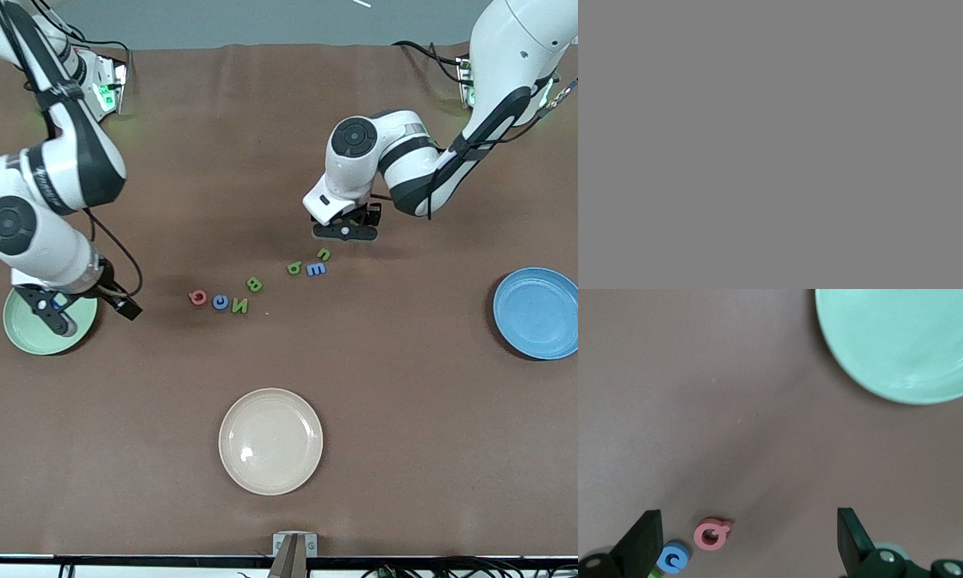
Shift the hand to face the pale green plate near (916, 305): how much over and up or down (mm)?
right by 145; up by 138

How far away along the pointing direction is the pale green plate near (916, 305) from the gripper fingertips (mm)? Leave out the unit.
117

